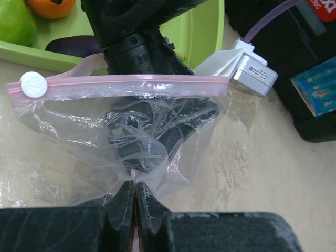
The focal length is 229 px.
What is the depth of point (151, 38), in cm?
17.7
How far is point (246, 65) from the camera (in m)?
0.20
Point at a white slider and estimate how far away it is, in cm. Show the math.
Location: (33, 83)
Endpoints: (23, 74), (43, 95)
Span in the image = √((43 - 23)² + (95 - 74)²) = 29 px
Real span ≈ 1.8 cm
Depth = focal length · real span / span in the image = 229 · 1.8 / 29 = 14.2 cm
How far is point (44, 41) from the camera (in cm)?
32.7
